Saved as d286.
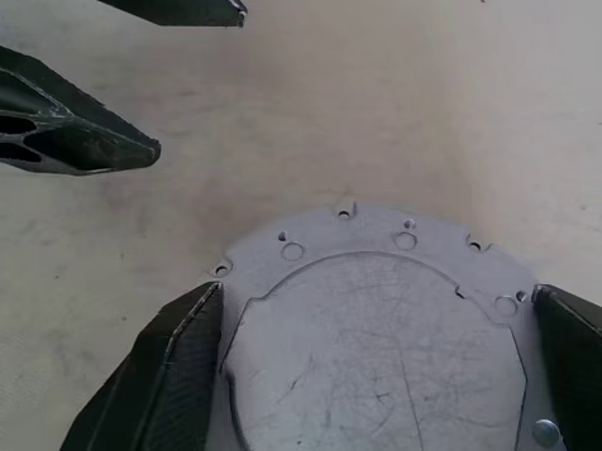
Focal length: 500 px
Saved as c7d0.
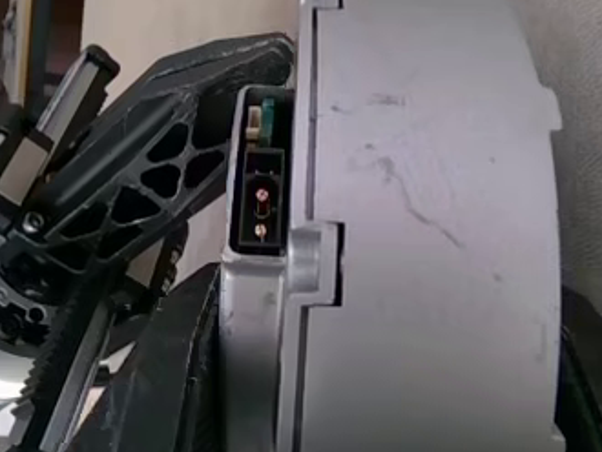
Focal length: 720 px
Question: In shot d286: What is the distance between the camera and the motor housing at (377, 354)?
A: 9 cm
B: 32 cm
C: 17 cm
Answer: A

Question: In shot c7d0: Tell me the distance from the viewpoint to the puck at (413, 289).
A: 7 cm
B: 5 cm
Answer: A

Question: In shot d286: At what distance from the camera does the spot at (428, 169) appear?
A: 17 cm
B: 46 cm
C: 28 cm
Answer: A

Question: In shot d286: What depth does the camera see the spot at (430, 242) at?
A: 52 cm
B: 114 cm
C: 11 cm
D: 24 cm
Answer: C

